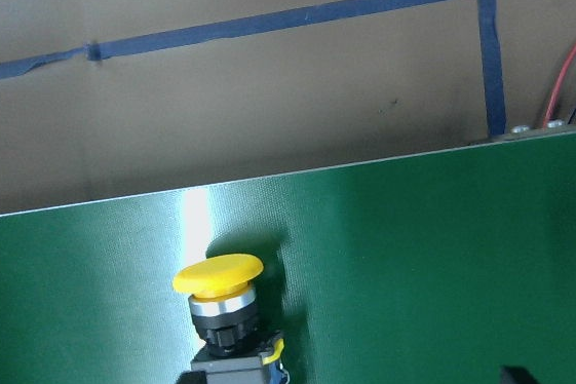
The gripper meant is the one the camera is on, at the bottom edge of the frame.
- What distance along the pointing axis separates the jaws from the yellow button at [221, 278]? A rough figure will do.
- Approximately 2 inches.
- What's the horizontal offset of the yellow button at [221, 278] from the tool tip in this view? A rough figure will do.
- Left 2 inches.
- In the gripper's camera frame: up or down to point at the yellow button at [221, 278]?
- Up.
